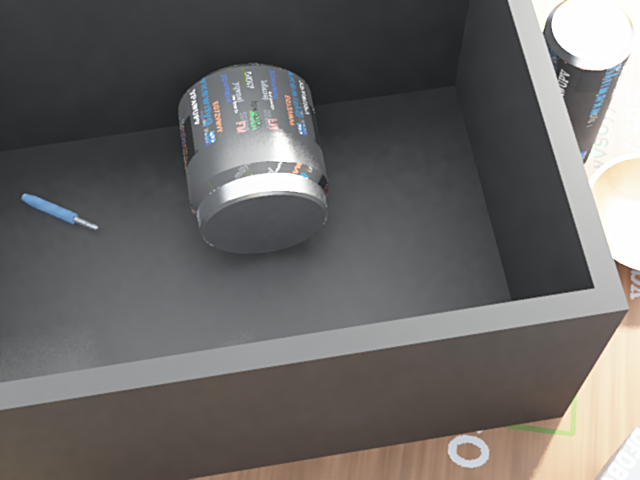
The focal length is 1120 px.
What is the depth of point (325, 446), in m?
0.659
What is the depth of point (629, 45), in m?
0.650
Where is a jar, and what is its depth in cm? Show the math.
Location: (253, 159)
Edges: (235, 65), (269, 251)
Span in the image = √((269 - 235)² + (251 - 65)²) = 189 px
Actual span ≈ 12.0 cm
Distance from the camera = focal length · actual span / span in the image = 1120 · 12.0 / 189 = 71.1 cm
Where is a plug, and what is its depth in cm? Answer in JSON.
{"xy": [57, 211], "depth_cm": 74.3}
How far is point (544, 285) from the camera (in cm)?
63.3
